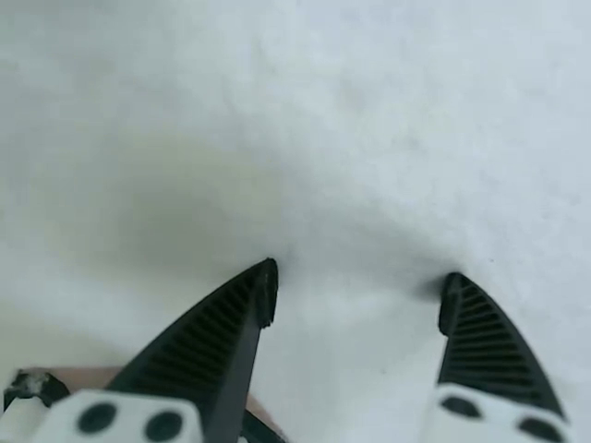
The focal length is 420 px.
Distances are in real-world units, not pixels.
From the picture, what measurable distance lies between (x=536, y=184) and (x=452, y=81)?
3.6cm

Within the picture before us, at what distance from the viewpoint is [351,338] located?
0.138 m

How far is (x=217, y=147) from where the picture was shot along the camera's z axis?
4.42 inches

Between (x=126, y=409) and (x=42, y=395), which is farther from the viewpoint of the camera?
(x=42, y=395)

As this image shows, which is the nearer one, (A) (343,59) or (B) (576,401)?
(A) (343,59)

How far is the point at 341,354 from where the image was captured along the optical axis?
14.2cm

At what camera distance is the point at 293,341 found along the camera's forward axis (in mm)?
141

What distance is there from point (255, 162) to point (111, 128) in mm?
39

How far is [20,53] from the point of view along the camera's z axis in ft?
0.342

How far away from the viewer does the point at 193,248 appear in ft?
0.419

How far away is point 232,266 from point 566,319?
104 mm

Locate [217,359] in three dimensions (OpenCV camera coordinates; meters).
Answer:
(-0.018, 0.029, 0.088)

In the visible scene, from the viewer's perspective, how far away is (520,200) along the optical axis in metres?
0.112

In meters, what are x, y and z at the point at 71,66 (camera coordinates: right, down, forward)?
(-0.058, -0.039, 0.105)

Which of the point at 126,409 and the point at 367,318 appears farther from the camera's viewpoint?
the point at 367,318

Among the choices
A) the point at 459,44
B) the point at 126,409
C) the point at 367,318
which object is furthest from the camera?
the point at 367,318

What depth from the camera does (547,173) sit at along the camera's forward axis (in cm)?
10.8

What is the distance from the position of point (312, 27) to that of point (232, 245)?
64mm

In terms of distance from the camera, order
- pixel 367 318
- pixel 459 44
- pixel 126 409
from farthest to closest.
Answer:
pixel 367 318 → pixel 459 44 → pixel 126 409

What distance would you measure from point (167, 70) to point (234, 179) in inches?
1.26

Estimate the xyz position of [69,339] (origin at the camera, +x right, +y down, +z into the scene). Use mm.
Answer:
(-83, 42, 148)

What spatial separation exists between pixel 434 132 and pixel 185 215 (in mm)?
73

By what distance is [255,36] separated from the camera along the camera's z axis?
0.099 metres
